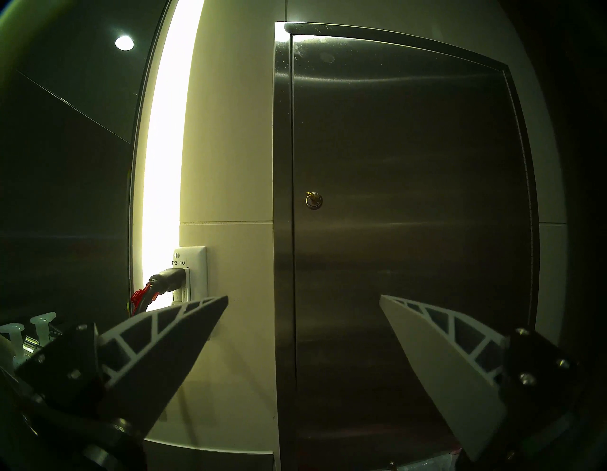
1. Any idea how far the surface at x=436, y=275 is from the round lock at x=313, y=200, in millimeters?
approx. 190 mm
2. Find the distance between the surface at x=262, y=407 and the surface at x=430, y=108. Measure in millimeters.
approx. 477 mm
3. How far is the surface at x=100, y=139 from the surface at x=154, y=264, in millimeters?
approx. 197 mm
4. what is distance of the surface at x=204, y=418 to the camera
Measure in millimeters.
approx. 288 mm
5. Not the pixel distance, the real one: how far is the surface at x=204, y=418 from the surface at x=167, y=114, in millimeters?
approx. 431 mm
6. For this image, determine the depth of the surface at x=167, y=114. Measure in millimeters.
approx. 289 mm
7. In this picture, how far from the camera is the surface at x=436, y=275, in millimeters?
approx. 295 mm
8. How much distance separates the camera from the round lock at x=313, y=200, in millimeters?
approx. 293 mm
